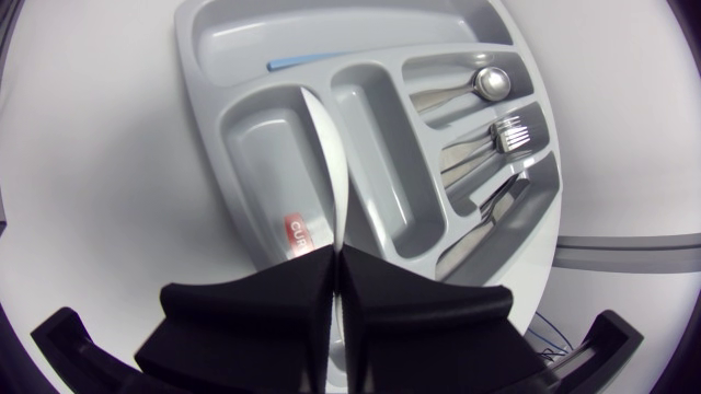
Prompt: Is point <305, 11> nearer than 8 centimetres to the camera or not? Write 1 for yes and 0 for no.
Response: 0

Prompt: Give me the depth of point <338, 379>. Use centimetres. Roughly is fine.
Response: I'd say 13 centimetres.

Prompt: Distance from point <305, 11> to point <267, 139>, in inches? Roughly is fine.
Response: Approximately 5 inches.

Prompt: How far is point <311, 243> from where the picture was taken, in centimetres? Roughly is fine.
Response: Roughly 16 centimetres from the viewpoint.

